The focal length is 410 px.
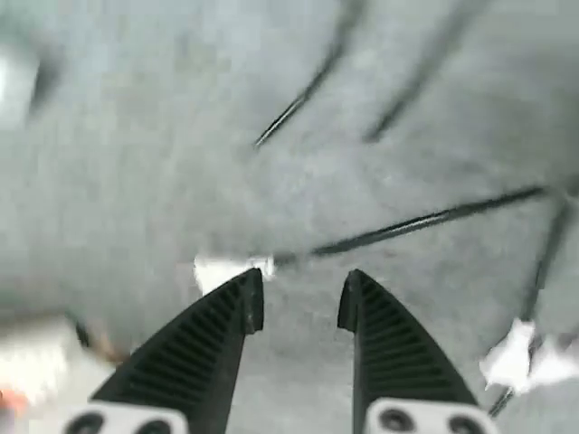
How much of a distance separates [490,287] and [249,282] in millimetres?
144

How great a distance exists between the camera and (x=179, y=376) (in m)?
0.09

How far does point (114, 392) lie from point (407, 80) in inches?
5.82

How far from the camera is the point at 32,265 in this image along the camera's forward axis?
227 millimetres

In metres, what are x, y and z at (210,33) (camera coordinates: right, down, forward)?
(-0.035, -0.073, 0.162)

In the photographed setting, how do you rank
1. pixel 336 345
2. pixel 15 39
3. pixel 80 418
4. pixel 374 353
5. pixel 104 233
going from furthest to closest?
pixel 336 345
pixel 104 233
pixel 15 39
pixel 374 353
pixel 80 418

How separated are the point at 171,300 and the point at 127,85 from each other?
0.384 feet

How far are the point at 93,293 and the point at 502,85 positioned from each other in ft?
0.76

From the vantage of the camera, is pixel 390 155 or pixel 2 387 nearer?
pixel 390 155

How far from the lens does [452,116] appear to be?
17.1 cm

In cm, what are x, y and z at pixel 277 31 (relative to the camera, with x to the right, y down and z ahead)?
(-0.8, -7.3, 16.0)

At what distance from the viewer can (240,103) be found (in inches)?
6.86

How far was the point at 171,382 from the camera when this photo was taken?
0.08 metres

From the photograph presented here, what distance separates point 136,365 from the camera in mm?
87

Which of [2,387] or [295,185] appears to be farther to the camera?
[2,387]

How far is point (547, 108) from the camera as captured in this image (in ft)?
0.55

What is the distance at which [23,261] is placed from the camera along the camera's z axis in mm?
226

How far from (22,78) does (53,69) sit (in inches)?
0.63

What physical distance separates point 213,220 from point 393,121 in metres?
0.10

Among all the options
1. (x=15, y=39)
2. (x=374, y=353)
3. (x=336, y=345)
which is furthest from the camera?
(x=336, y=345)

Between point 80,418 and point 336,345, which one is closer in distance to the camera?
point 80,418

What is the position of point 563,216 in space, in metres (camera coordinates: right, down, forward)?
(0.121, 0.000, 0.188)

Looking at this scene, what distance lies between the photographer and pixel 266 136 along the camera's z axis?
7.08 inches
